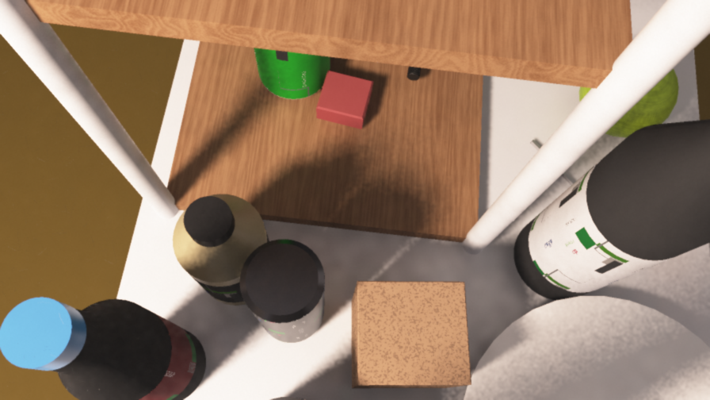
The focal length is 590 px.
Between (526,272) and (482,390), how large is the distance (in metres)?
0.105

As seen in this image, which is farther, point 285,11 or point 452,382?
point 452,382

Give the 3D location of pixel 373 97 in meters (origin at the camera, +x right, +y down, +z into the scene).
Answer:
(0.017, -0.095, 0.542)

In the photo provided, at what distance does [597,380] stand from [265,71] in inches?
14.87

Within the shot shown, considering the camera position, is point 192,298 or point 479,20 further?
point 192,298

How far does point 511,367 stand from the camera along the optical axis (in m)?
0.470

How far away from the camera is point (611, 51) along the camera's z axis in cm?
25.3

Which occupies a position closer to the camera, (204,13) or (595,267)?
(204,13)

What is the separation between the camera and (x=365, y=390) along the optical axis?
472 millimetres

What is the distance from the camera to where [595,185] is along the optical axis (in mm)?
362

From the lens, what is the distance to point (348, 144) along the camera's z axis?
1.723 feet

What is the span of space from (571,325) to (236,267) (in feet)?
0.916

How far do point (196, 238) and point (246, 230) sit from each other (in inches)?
1.59

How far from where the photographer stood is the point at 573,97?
57.1cm

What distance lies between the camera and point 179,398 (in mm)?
442

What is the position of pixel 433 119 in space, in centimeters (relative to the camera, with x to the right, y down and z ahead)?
(7.2, -7.4, 53.8)

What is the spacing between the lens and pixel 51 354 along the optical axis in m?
0.249
